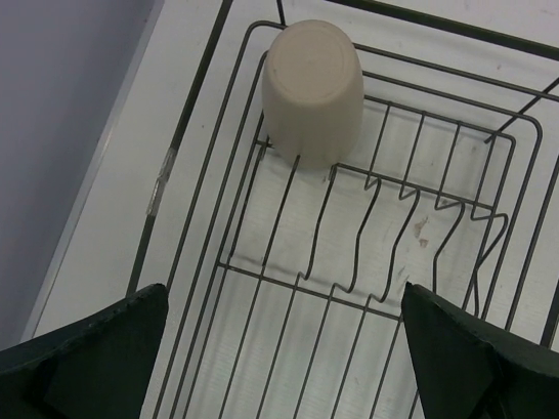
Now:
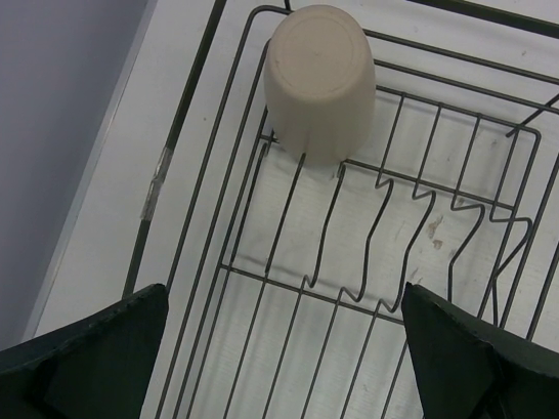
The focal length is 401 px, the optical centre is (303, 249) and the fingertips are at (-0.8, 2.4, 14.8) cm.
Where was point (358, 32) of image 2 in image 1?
[348, 43]
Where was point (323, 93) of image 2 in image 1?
[316, 98]
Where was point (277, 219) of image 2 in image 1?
[272, 220]
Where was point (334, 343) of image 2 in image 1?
[326, 338]
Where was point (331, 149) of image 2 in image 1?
[323, 152]
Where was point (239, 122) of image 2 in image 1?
[236, 128]
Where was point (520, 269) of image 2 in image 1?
[499, 265]
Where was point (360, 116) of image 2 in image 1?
[350, 120]
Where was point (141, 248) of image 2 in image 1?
[145, 245]
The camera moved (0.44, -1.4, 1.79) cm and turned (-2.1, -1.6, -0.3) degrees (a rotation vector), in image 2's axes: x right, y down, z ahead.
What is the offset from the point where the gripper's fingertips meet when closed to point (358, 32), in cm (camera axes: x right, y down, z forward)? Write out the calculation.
In image 1: (348, 43)
Lens distortion: small
With the camera's turn undone = (348, 43) rotated by (2.1, 1.6, 0.3) degrees = (362, 24)
Shift in y = 24 − 32 = -8 px, too small to triangulate
Depth by eye ≈ 20.7 cm
Right of the camera = (x − centre x) × depth ÷ focal length = (358 − 303) × 20.7 ÷ 401 = 2.8 cm
Down from the camera = (y − centre y) × depth ÷ focal length = (32 − 249) × 20.7 ÷ 401 = -11.2 cm
From the fingertips = (right, down, depth) − fingertips = (2.8, -11.2, 20.7) − (-0.8, 2.4, 14.8) = (3.6, -13.6, 5.9) cm
Between the fingers? no
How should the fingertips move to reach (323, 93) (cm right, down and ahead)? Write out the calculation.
In image 1: (316, 98)
Lens distortion: small
With the camera's turn undone = (316, 98) rotated by (2.1, 1.6, 0.3) degrees = (328, 81)
Shift in y = 81 − 93 = -12 px
Pixels from centre = 81 − 249 = -168 px
Depth = (focal length × move down − pixels from centre × move ahead) ÷ shift = (401 × (-1.4) − (-168) × 1.79) ÷ (-12) = (-561.4 − (-300.72)) ÷ (-12) = -260.68 ÷ (-12) = 21.7 cm
Right of the camera = (x − centre x) × depth ÷ focal length = (323 − 303) × 21.7 ÷ 401 = 1.1 cm
Down from the camera = (y − centre y) × depth ÷ focal length = (93 − 249) × 21.7 ÷ 401 = -8.4 cm
From the fingertips = (right, down, depth) − fingertips = (1.1, -8.4, 21.7) − (-0.8, 2.4, 14.8) = (1.9, -10.8, 6.9) cm
Between the fingers? no
